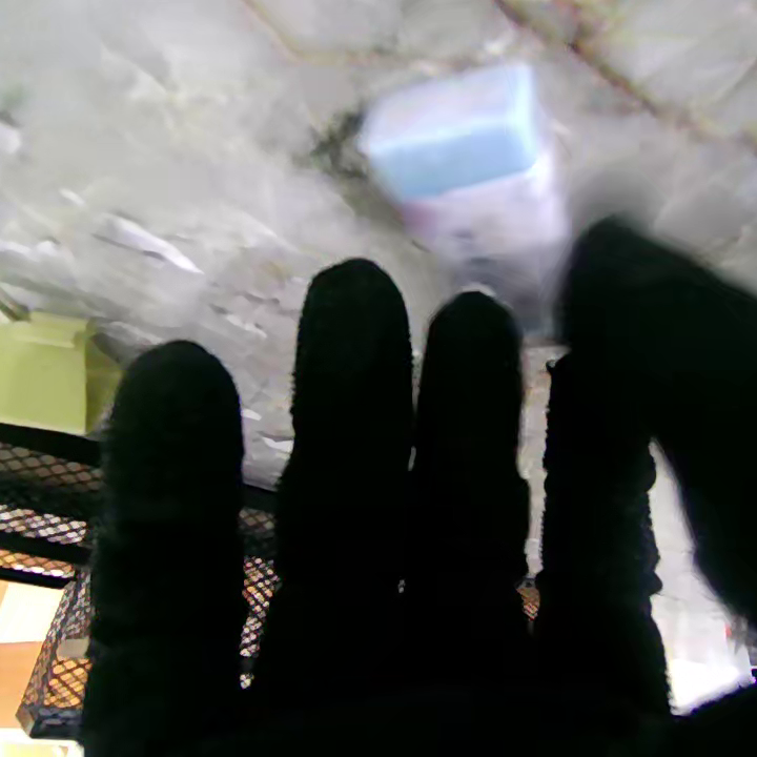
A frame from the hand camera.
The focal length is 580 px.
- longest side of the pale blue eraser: 2.4 cm
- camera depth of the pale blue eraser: 7.3 cm
